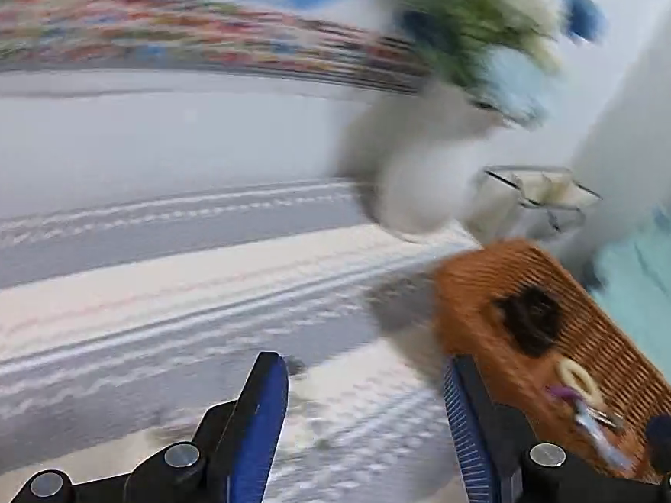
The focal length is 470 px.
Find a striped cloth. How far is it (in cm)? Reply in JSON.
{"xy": [46, 310], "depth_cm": 26.2}
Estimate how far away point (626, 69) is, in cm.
79.7
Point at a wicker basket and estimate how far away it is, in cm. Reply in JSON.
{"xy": [475, 278], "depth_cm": 42.8}
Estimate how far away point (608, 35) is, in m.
0.66
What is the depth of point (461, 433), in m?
0.10
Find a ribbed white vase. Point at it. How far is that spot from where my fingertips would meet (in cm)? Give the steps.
Where the fingertips would meet: pixel (369, 362), depth ≈ 13.1 cm
Ribbed white vase: pixel (428, 175), depth ≈ 45.6 cm
Ahead = object depth − fingertip depth = 45.6 − 13.1 = 32.5 cm
Right of the fingertips ≈ 5.7 cm
Down from the fingertips ≈ -9.8 cm
Straight-line distance = √(ahead² + right² + down²) = √(32.5² + 5.7² + (-9.8)²) = 34.4 cm
